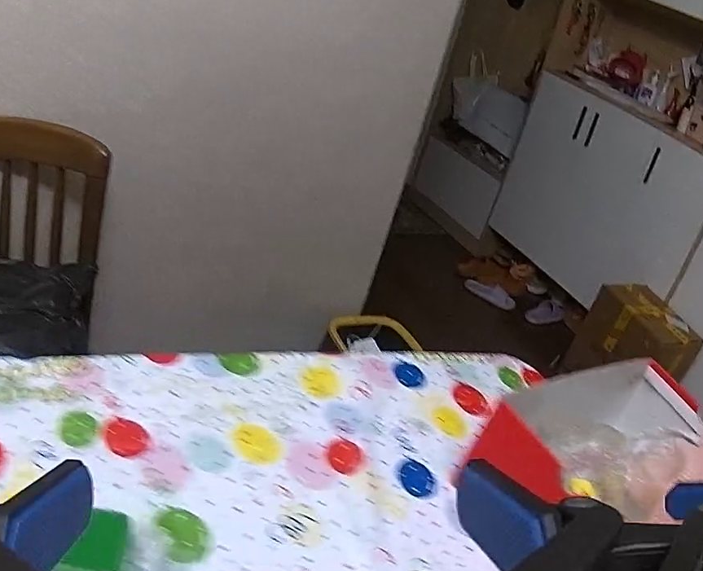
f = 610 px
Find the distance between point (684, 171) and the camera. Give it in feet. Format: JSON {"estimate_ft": 6.5}
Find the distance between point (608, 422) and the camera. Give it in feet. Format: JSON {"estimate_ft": 2.2}
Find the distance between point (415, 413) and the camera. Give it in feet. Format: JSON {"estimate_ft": 2.0}
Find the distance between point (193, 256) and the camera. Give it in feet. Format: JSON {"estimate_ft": 4.3}
